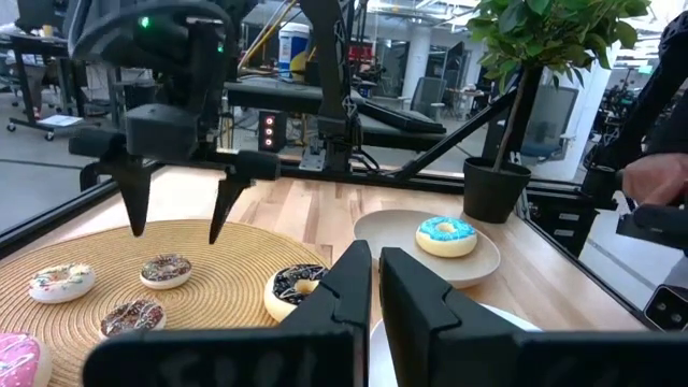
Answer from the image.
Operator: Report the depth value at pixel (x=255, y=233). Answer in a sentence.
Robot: In this image, the depth of pixel (x=255, y=233) is roughly 52.7 centimetres.
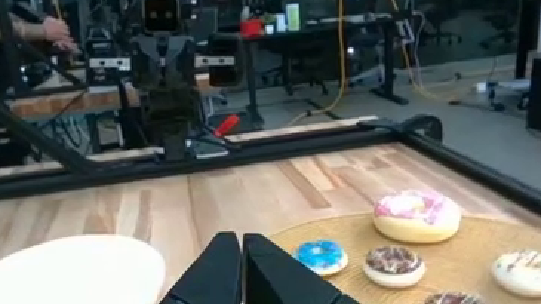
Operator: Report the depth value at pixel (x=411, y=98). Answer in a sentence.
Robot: In this image, the depth of pixel (x=411, y=98) is roughly 454.4 centimetres.
